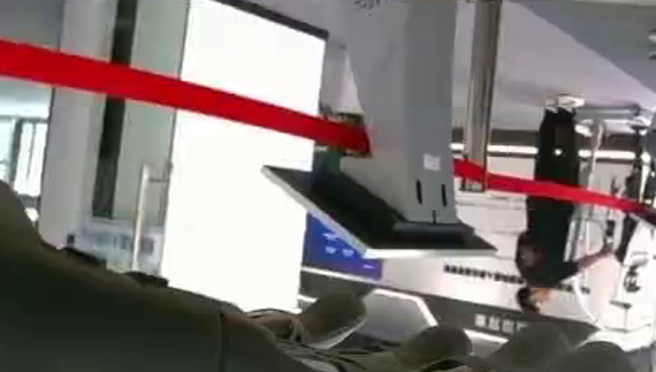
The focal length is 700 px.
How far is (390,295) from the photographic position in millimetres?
8738

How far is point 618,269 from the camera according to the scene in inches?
263.52

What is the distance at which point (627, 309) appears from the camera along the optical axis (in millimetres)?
6590

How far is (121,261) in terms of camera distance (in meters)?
3.418
